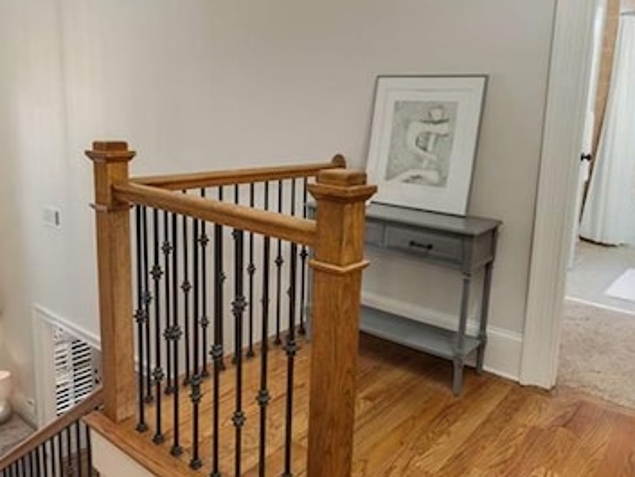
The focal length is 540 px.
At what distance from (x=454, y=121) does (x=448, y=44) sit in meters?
0.36

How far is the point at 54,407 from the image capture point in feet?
19.1

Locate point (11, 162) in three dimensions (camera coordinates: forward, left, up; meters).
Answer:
(5.29, 3.03, 0.76)

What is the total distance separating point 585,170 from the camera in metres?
5.19

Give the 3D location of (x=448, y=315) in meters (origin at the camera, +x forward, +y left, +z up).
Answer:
(2.74, -0.65, -0.37)

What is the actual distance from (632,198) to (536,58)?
3.57m

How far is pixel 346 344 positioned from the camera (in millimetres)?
1454

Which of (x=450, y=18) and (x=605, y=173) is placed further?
(x=605, y=173)

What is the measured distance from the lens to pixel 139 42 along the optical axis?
152 inches

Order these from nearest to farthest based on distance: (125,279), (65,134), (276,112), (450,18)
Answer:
1. (125,279)
2. (450,18)
3. (276,112)
4. (65,134)

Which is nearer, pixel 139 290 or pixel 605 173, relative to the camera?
pixel 139 290

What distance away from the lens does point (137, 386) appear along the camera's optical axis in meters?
2.25

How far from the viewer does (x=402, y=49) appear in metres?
2.63

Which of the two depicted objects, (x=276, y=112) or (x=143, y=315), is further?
(x=276, y=112)

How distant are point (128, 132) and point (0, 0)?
2.21 metres

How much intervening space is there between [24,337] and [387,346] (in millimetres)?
4471

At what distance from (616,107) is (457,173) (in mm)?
3401

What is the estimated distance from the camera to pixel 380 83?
2717mm

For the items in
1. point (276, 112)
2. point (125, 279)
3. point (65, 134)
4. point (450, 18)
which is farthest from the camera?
point (65, 134)

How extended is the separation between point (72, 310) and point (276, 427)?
137 inches

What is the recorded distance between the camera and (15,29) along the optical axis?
15.9 feet

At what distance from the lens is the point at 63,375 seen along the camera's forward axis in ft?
19.0

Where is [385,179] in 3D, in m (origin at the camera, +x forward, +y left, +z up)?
(2.74, -0.34, 0.31)
